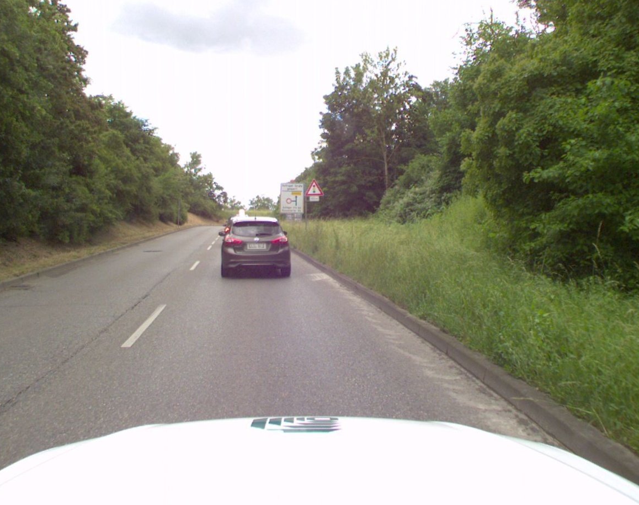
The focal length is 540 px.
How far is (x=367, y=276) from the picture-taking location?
1085 centimetres

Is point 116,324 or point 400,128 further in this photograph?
point 400,128

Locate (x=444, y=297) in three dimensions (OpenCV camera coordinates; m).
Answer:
(1.57, 0.55, 6.99)

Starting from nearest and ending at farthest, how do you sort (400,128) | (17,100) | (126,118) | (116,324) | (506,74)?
1. (116,324)
2. (506,74)
3. (17,100)
4. (126,118)
5. (400,128)

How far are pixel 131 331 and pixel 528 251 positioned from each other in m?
6.91

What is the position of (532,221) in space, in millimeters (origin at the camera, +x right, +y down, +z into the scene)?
(3439, -530, 8925)

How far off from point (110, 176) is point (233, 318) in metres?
20.7

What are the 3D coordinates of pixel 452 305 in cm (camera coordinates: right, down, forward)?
(155, 60, 652)

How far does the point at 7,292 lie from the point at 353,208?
113 feet

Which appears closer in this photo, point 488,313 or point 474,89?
point 488,313

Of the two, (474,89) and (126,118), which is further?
(126,118)

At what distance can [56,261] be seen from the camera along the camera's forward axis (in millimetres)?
15524

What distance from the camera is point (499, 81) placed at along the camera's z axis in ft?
27.1

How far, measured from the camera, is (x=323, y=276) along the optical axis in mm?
13721

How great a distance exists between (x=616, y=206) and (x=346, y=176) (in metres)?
35.2

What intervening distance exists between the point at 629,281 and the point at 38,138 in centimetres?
1614

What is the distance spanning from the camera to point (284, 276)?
13.6 meters

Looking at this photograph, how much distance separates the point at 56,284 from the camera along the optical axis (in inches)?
466

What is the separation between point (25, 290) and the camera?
11.0 meters

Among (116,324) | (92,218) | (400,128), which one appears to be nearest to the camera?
(116,324)

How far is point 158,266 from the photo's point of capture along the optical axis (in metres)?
16.0

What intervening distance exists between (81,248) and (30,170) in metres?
6.11

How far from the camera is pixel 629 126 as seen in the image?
7.57m
